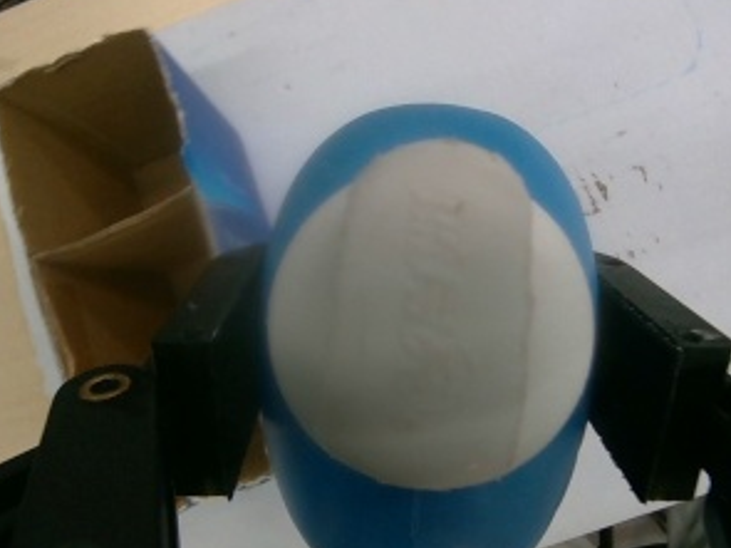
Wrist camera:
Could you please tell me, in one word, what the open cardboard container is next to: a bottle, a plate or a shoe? Bottle
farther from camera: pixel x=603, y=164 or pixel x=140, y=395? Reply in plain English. Pixel x=603, y=164, by depth.
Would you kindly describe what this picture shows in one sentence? A black gripper holds a rounded blue object with a white top above a white surface, beside an open cardboard box with a divider inside and a blue outer side.
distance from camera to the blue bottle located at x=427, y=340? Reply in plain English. Looks like 0.068 metres.
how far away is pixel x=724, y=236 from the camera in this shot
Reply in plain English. About 0.409 metres from the camera.
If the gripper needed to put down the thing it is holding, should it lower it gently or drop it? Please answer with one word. Gently
